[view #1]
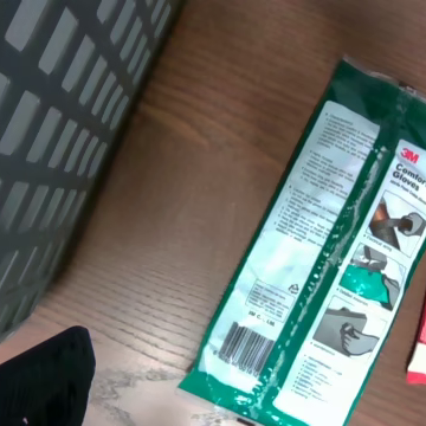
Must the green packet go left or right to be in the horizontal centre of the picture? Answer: Left
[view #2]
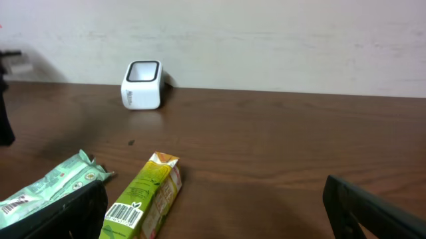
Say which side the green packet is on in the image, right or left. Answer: Left
